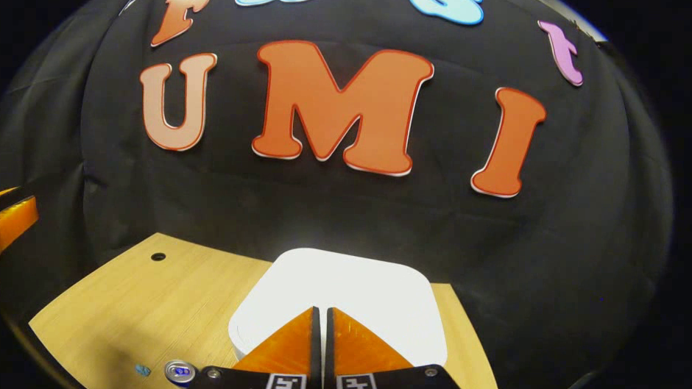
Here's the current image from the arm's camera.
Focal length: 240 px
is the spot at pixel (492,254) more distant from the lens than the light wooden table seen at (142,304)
Yes.
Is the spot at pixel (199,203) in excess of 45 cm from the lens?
Yes.
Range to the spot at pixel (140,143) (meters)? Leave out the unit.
0.481
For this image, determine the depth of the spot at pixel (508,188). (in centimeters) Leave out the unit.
47.8
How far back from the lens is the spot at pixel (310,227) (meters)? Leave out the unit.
0.570
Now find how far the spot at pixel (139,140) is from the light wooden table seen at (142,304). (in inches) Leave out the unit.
20.8
